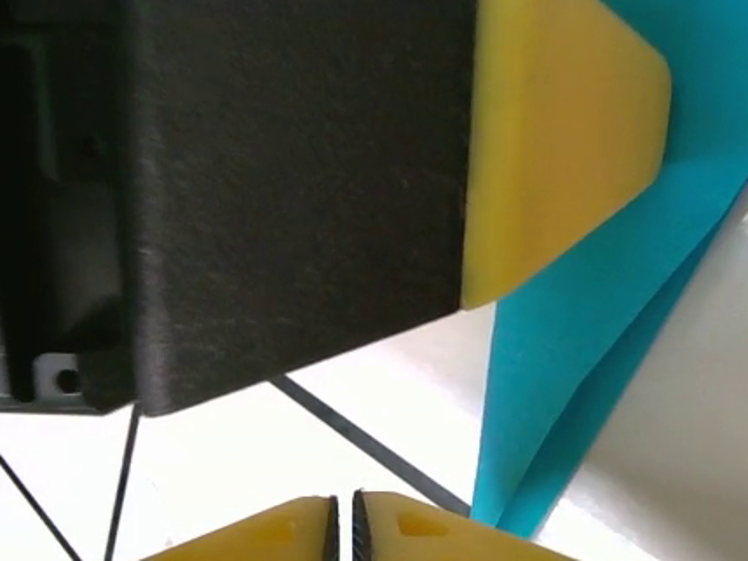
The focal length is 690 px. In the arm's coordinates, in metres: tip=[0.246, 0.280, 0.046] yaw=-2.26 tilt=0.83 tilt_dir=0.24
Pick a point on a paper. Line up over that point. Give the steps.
Paper: pixel (700, 7)
Going straight down, the gripper lands at: (479, 470)
Offset right in the image ≈ 0.037 m
Offset up in the image ≈ 0.068 m
Image right, in the arm's axes = (cos(yaw), sin(yaw)) = (cos(-2.26), sin(-2.26)) = (-0.636, -0.772)
Image up, in the arm's axes = (-sin(yaw), cos(yaw)) = (0.772, -0.636)
Move = offset right × image right + offset up × image up = 0.037 × (-0.636, -0.772) + 0.068 × (0.772, -0.636) = (0.029, -0.072) m
Goal = tip + move = (0.246, 0.280) + (0.029, -0.072) = (0.275, 0.208) m
Distance to move = √(0.029² + (-0.072)²) = 0.078 m
Lined up already (within 0.02 m)? 0.078 ≥ 0.02, so no
